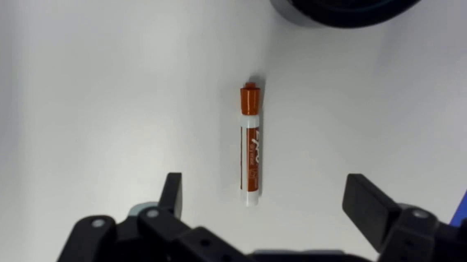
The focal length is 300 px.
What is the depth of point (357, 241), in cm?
32.7
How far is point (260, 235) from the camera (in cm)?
33.5
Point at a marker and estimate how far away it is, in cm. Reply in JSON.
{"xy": [249, 93], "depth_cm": 27.2}
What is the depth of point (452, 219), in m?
0.307
